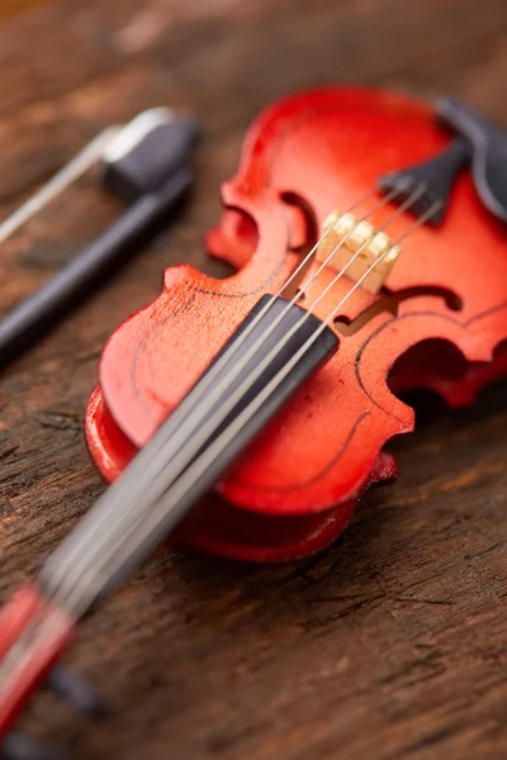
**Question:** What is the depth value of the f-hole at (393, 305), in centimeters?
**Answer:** ~11.6 centimeters

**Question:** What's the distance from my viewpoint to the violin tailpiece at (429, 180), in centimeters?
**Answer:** ~12.5 centimeters

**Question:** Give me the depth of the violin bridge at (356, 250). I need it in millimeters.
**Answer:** ~113 millimeters

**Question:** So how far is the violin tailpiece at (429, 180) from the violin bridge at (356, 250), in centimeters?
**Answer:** ~1.7 centimeters

